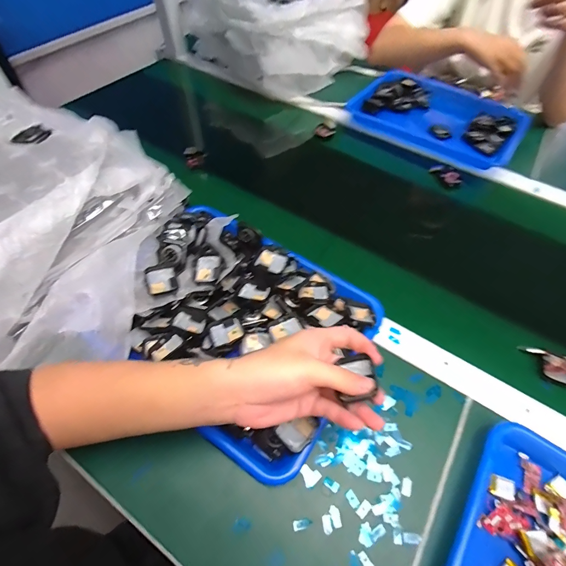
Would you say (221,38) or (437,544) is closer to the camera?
(437,544)

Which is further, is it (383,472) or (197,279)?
(197,279)

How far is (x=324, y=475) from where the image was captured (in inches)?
13.06

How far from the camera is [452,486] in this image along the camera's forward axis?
0.330 meters

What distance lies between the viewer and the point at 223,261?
1.389 feet

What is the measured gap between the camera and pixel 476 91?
75.3 centimetres

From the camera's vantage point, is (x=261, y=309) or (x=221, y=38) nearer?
(x=261, y=309)

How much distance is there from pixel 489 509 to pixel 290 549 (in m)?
0.198

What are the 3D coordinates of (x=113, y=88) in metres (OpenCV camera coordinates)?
(-0.436, -0.501, 0.817)

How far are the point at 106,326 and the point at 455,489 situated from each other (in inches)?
16.49

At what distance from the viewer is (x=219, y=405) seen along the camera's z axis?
26.0cm

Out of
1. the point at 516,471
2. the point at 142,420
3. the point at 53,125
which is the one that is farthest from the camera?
the point at 53,125

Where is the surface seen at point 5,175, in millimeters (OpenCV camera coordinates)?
(-333, -129, 381)

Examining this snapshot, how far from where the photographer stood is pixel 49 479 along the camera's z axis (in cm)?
29.3

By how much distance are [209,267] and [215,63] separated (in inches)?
28.06

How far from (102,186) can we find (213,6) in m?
0.548

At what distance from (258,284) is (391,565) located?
12.60 inches

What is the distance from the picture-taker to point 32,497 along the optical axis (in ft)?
0.891

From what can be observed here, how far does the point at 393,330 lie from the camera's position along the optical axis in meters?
0.420

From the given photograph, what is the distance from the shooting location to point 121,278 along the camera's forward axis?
14.77 inches

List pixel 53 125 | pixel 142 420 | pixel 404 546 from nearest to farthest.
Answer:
pixel 142 420 < pixel 404 546 < pixel 53 125

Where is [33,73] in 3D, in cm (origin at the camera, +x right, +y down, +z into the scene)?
(-99.7, -84.0, 126.9)

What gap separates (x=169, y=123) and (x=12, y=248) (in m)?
0.747
